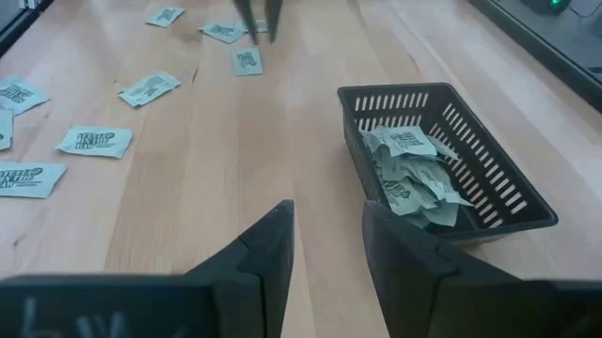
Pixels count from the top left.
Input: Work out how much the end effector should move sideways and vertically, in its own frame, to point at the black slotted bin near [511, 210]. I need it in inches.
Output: Go 5.7in to the right and 2.0in down.
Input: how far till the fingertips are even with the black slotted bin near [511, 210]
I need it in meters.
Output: About 0.102m along the axis.
